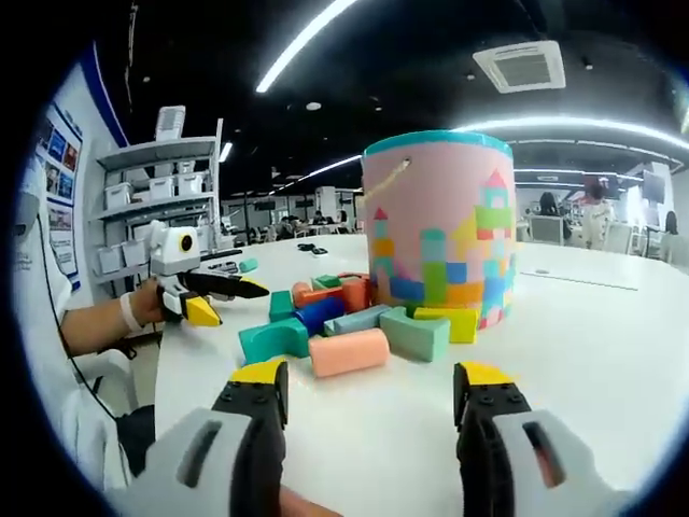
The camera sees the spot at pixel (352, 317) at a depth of 20.3 centimeters.
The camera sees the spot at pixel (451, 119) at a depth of 314.0 centimeters.
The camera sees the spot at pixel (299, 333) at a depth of 18.3 centimeters.
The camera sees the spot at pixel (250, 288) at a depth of 29.8 centimeters.
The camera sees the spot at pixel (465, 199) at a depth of 18.1 centimeters.
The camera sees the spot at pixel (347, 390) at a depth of 14.5 centimeters.
